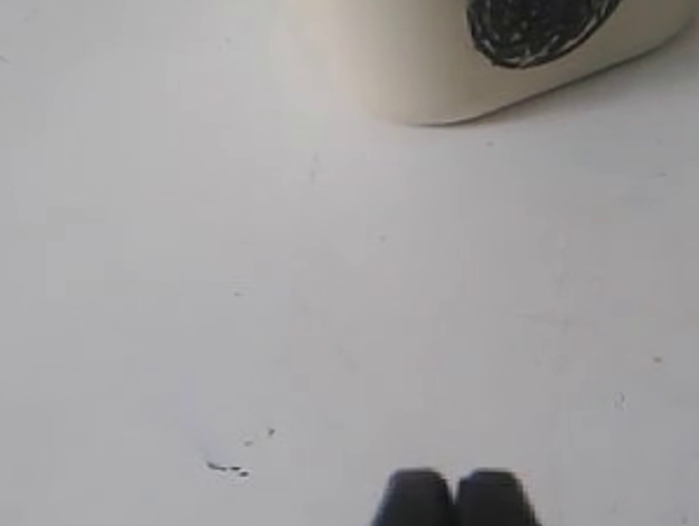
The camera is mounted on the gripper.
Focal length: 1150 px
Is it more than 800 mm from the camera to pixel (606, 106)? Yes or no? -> no
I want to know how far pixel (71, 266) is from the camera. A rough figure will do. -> 448 mm
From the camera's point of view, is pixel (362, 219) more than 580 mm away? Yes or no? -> no
